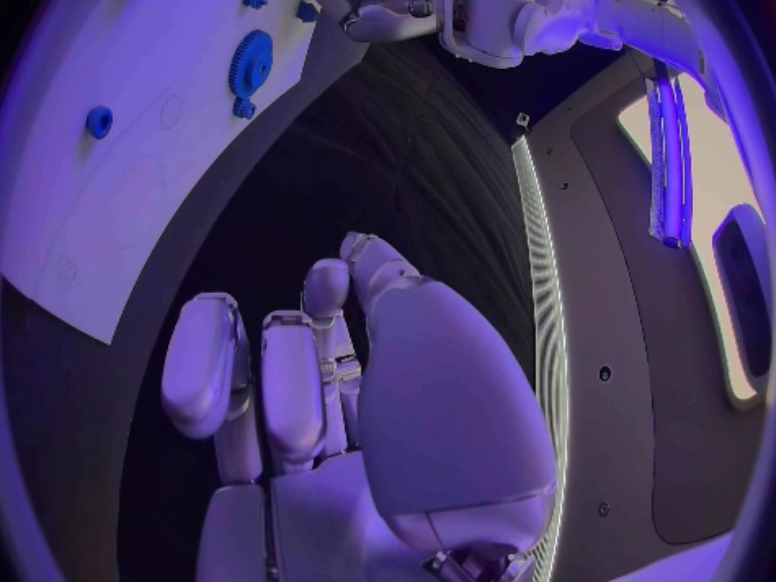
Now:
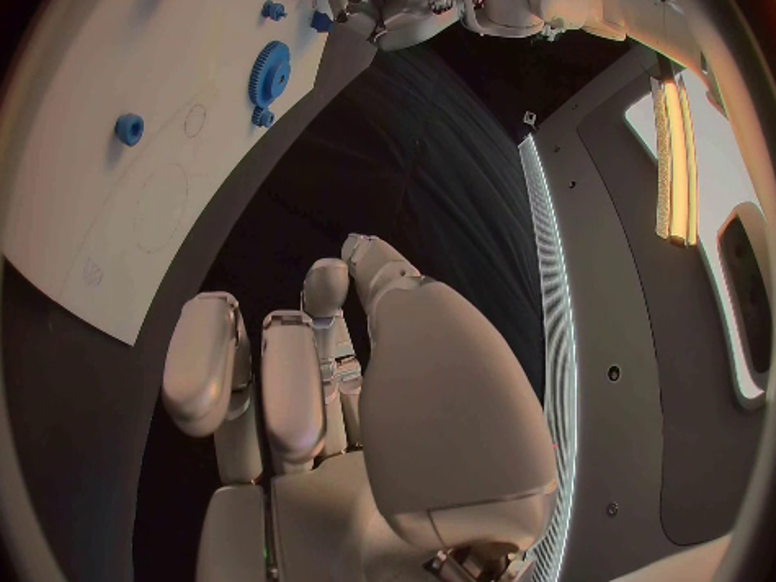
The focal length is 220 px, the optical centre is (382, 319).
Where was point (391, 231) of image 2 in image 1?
[382, 228]
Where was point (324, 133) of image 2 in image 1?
[314, 128]
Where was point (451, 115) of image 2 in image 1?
[444, 113]
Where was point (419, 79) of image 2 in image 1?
[412, 77]
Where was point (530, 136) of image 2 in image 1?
[523, 137]
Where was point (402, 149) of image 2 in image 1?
[394, 146]
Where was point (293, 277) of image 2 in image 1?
[281, 271]
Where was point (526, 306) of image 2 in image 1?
[517, 306]
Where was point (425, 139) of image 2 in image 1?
[417, 137]
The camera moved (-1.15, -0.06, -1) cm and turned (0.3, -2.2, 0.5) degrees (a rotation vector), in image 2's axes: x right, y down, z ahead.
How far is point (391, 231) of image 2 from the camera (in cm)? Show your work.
Same point in image 1: (382, 228)
Lens distortion: too large to triangulate
Depth by eye: about 81.5 cm
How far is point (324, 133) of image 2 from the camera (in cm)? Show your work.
Same point in image 1: (314, 128)
Lens distortion: too large to triangulate
Depth by eye: about 73.8 cm
